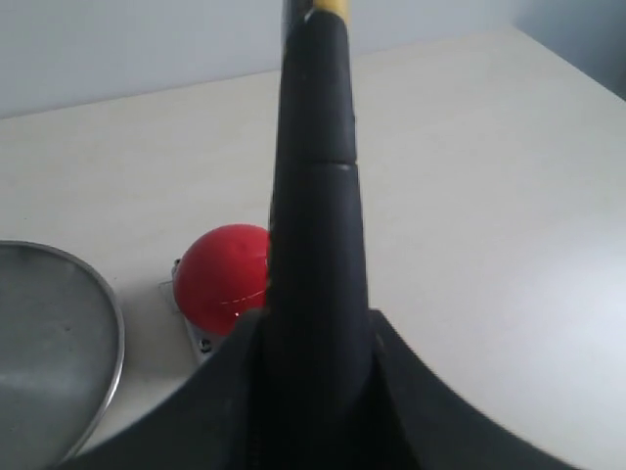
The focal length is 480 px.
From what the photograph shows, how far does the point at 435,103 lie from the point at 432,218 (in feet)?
0.701

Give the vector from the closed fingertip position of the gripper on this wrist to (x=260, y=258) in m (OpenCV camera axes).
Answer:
(-0.037, 0.000, 0.215)

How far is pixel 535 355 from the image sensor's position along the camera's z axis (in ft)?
1.298

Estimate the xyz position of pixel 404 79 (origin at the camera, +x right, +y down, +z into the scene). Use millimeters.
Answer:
(128, -183, 664)

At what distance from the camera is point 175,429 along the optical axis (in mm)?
67

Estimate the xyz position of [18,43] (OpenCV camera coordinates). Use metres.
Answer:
(-0.268, -0.155, 0.444)

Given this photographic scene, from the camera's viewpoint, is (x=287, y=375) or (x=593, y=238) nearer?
(x=287, y=375)

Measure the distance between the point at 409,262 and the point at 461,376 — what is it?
4.31 inches

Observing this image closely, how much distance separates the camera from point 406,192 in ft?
1.669

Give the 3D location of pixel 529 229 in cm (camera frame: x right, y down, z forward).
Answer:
(22.4, 1.7, 49.7)

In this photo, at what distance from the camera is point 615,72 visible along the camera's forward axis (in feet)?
3.780

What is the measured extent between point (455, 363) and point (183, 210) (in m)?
0.271

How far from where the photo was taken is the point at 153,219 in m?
0.437

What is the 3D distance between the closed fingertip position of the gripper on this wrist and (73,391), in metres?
0.273

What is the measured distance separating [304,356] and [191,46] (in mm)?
524

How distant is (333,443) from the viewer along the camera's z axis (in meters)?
0.083

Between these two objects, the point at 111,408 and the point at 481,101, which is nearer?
the point at 111,408

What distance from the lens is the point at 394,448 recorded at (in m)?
0.074

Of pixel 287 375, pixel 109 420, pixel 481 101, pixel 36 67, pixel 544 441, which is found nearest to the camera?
pixel 287 375

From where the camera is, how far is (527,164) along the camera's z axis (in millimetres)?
573

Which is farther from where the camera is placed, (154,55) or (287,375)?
(154,55)

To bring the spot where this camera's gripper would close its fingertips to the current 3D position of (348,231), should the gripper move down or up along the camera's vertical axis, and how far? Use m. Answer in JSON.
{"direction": "up", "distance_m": 0.028}

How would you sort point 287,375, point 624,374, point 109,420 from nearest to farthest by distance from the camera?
point 287,375 < point 109,420 < point 624,374

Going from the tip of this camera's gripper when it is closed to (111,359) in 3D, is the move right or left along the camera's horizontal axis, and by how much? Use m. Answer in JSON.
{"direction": "left", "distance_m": 0.138}

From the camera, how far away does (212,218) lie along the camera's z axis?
0.448 metres

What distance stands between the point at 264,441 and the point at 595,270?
0.474m

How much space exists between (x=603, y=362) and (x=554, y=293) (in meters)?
0.069
